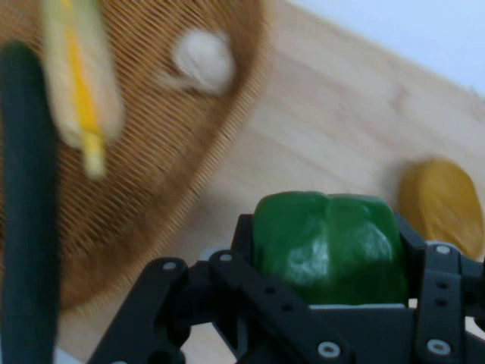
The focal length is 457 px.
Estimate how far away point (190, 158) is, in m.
0.39
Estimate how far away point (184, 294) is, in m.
0.14
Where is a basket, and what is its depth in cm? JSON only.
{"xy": [151, 189], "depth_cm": 39.0}
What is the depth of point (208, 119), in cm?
39.6
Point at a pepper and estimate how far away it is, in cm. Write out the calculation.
Pixel: (326, 245)
Opposite edges: (253, 247), (402, 247)
Span in the image = 402 - 253 = 149 px
True span ≈ 5.2 cm
Distance from the camera = focal length * true span / span in the image = 457 * 5.2 / 149 = 15.9 cm
